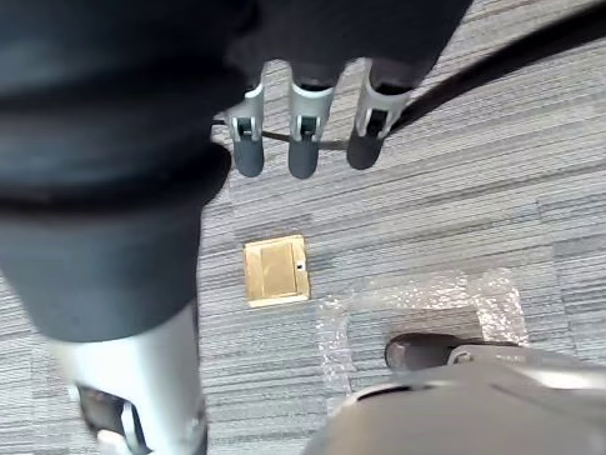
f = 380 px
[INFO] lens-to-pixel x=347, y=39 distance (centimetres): 7.0
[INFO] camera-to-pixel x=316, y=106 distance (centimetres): 14.4
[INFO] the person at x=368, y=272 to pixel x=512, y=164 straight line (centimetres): not in this picture
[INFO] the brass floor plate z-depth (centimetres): 67.4
